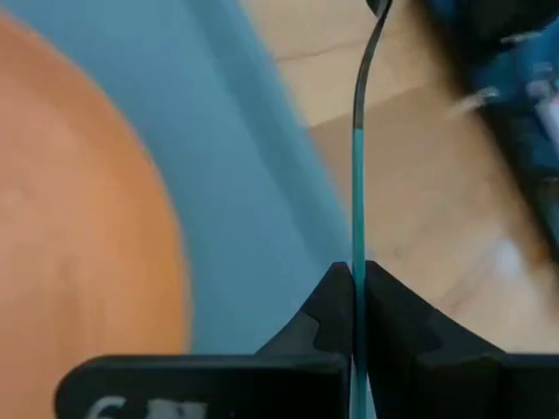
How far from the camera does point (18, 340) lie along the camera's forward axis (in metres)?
0.143

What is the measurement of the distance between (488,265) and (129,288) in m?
0.263

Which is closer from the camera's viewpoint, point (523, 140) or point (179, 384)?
point (179, 384)

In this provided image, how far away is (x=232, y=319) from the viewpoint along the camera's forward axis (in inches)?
7.38

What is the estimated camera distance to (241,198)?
205mm

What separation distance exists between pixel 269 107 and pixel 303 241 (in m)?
0.077

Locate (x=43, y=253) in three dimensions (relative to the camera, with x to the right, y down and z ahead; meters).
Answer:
(-0.090, 0.017, 0.151)

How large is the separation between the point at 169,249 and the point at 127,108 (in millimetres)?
80

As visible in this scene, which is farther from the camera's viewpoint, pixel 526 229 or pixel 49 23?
pixel 526 229

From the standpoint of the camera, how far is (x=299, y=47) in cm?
25.0

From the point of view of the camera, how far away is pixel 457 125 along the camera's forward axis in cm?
30.8

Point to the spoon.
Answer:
(358, 151)

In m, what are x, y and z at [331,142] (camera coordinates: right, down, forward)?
(0.034, -0.043, 0.243)

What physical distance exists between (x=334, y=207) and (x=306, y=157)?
1.26 inches

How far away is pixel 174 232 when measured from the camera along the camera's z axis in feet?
0.499

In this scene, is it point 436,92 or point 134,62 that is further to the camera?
point 436,92

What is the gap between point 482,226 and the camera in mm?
294

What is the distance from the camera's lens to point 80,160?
0.156 meters
